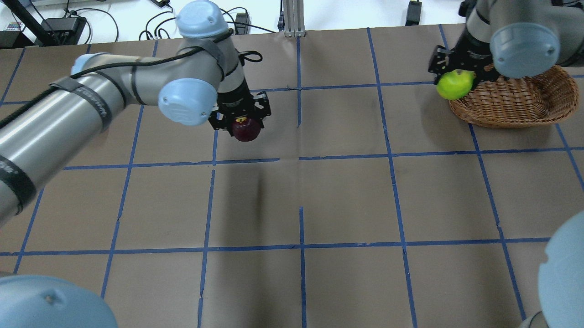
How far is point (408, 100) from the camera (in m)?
0.944
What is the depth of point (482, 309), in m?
0.713
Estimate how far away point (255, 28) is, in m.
1.199
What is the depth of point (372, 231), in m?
0.795
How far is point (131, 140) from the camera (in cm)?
94.2
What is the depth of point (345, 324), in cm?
70.8
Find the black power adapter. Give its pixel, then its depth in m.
(414, 10), 1.169 m
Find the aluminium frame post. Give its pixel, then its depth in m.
(294, 10), 0.974 m
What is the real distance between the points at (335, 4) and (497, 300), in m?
1.098
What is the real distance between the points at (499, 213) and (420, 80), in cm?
43.5
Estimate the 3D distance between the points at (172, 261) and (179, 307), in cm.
10.8
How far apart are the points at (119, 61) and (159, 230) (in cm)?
48.1
